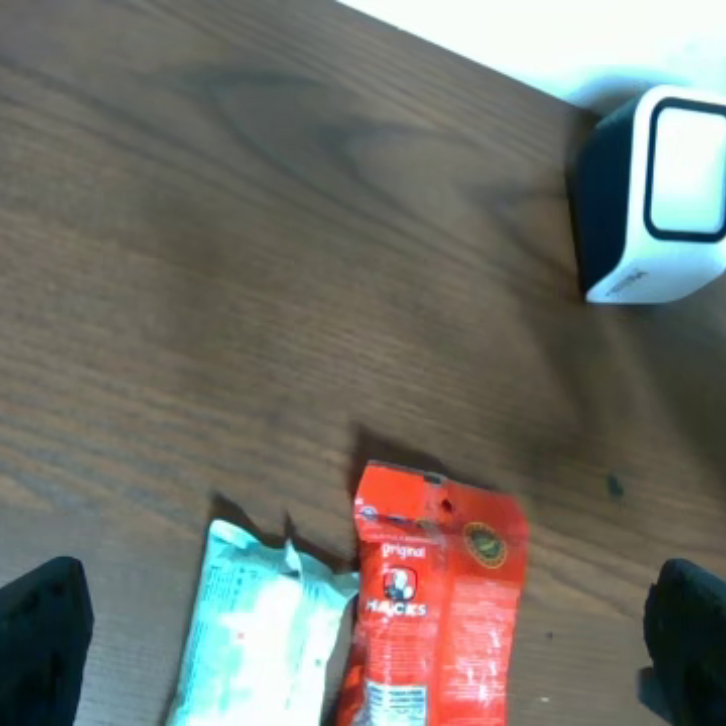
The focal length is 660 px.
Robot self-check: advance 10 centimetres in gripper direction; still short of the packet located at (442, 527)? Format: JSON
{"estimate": true}
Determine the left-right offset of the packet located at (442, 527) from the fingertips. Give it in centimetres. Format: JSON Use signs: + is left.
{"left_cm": -4.2}
